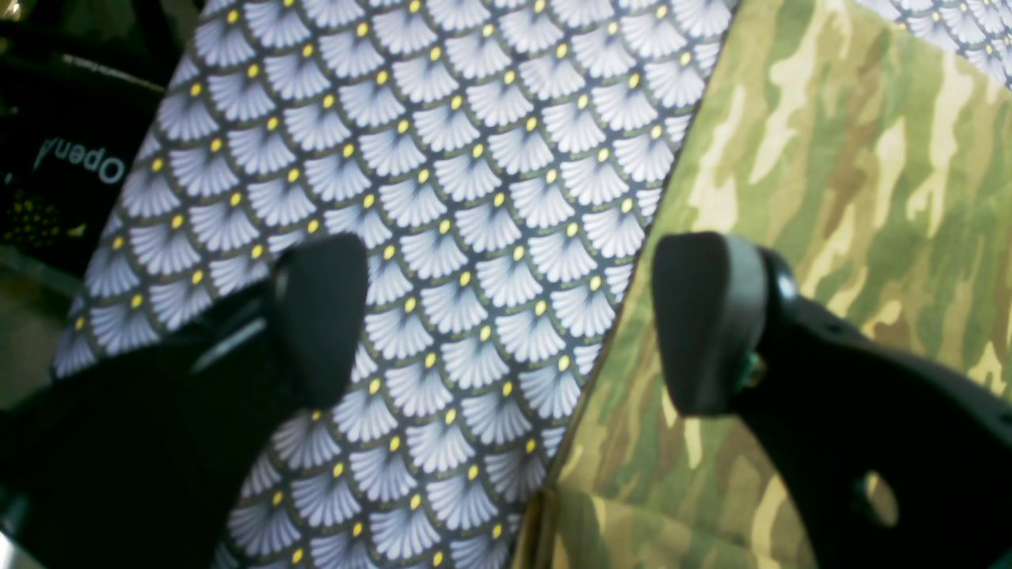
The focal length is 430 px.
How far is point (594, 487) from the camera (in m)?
0.189
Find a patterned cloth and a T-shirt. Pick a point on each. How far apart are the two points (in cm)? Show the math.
Patterned cloth: at (444, 197), depth ≈ 20.5 cm
T-shirt: at (855, 197), depth ≈ 19.7 cm
Offset across the image ≈ 19.1 cm
Depth offset = 20.5 - 19.7 = 0.8 cm
Distance = √(offset across the image² + depth offset²) = √(19.1² + 0.8²) = 19.1 cm
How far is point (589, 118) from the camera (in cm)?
20.7
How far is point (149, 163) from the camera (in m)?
0.210
